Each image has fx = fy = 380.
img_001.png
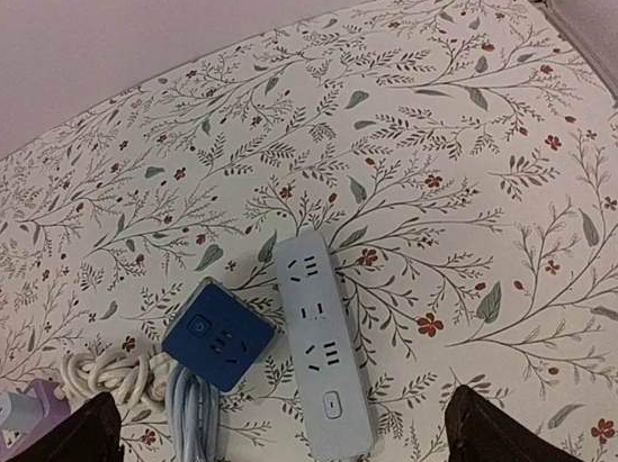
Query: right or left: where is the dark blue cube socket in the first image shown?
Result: left
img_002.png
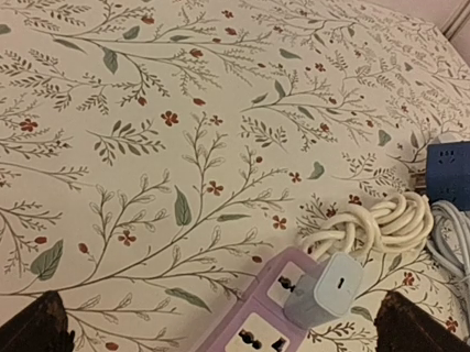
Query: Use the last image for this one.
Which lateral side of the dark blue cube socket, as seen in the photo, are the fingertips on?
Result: left
